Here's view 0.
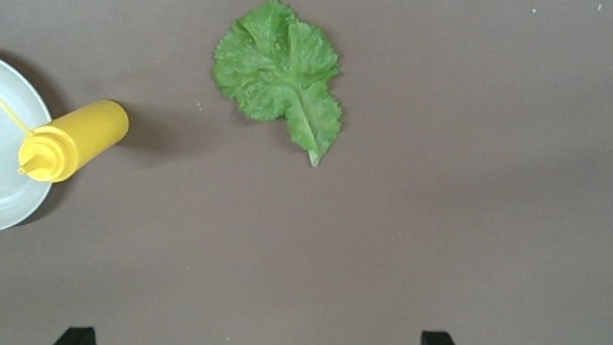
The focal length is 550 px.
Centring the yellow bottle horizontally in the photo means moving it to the right.
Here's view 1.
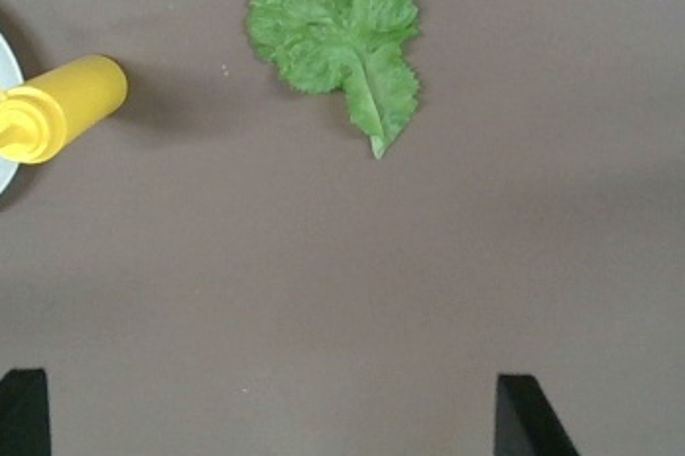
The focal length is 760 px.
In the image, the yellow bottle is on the left.
